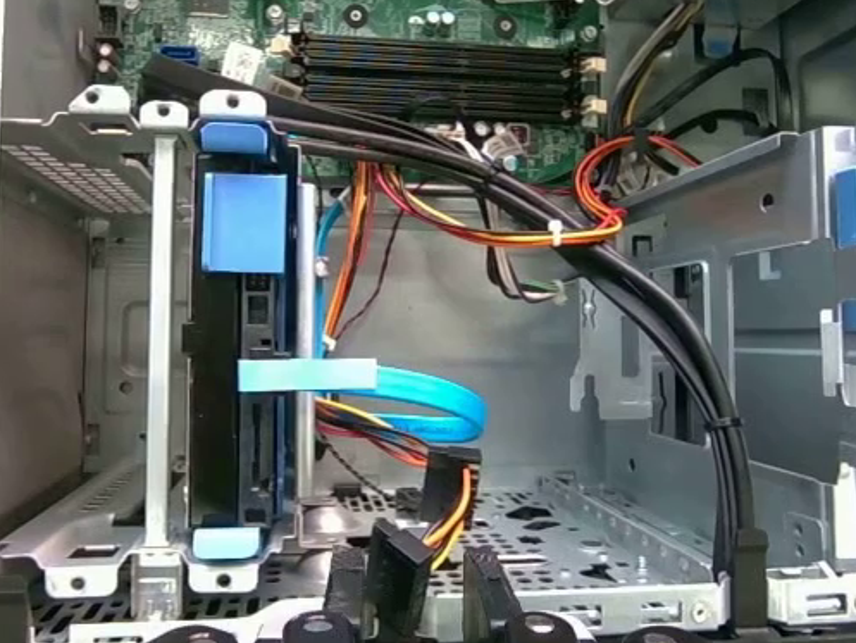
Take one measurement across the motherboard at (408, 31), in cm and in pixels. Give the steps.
True span ≈ 24.5 cm
Endpoints: (99, 31), (601, 31)
Apparent span = 601 − 99 = 502 px
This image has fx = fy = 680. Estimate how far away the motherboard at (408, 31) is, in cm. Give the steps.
Depth = focal length × true span ÷ apparent span = 680 × 24.5 ÷ 502 = 33.2 cm
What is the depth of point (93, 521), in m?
0.20
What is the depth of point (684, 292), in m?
0.28
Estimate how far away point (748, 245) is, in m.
0.23
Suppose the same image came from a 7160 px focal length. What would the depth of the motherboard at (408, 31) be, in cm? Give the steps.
Depth = focal length × true span ÷ apparent span = 7160 × 24.5 ÷ 502 = 349.4 cm
